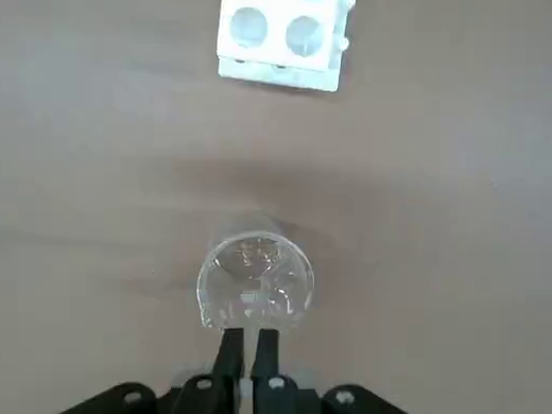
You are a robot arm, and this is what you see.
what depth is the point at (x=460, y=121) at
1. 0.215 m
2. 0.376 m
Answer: 2.
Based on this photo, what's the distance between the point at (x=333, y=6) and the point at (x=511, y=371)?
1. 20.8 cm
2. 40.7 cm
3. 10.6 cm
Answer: 2.
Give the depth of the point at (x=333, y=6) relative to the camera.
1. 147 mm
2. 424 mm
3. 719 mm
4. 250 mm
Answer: 4.
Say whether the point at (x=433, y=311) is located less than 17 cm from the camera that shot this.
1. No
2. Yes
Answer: 1.
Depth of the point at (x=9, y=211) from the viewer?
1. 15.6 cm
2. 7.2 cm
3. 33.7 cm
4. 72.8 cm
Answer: 3.
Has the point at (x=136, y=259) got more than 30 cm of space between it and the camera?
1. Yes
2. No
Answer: 1.
